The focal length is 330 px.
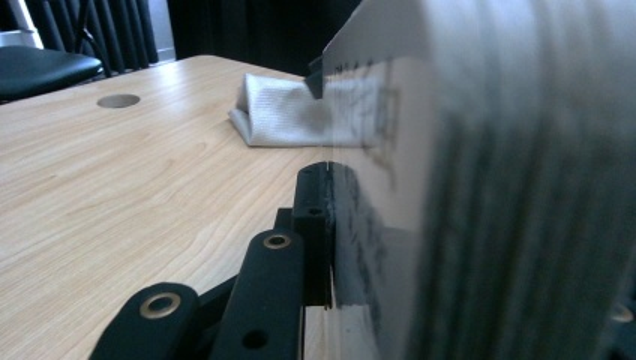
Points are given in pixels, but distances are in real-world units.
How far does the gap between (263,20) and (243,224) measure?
139.7cm

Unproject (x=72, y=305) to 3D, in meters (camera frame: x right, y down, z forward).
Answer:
(-0.139, 0.071, 0.183)

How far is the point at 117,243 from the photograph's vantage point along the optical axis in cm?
22.3

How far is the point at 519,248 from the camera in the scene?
0.043 meters

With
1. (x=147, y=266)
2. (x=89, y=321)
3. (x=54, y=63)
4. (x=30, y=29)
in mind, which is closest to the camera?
(x=89, y=321)

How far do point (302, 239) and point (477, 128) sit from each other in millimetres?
56

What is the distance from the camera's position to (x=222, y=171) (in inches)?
12.01

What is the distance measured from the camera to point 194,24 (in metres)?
1.285

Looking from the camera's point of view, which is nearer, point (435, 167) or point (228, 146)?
point (435, 167)

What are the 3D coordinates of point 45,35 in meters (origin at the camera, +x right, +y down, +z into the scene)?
(-1.351, -0.723, 1.606)

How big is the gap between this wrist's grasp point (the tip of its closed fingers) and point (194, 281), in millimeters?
137

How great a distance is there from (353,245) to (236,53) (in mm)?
1553

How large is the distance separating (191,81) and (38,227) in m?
0.329

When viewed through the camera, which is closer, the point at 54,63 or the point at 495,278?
the point at 495,278

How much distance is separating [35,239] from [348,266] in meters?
0.245

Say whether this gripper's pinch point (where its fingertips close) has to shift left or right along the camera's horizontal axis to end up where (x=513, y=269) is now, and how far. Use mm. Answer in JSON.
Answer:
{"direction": "right", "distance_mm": 17}

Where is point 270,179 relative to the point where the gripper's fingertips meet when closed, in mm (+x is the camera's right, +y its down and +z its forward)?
(-53, -9, 189)

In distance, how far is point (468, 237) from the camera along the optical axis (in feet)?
0.139

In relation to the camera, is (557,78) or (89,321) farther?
(89,321)

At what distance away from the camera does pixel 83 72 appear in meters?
1.018

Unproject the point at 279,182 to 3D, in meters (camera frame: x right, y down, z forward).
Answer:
(-0.035, 0.001, 0.299)

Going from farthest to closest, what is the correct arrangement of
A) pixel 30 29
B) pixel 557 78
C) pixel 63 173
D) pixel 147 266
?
pixel 30 29 > pixel 63 173 > pixel 147 266 > pixel 557 78

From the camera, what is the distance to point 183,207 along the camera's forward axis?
0.853ft

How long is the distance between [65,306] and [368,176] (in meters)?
0.206

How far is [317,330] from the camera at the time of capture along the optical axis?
0.183 metres

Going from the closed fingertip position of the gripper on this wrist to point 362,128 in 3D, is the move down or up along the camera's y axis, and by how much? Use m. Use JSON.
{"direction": "up", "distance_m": 0.019}

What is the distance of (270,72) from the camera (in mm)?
563
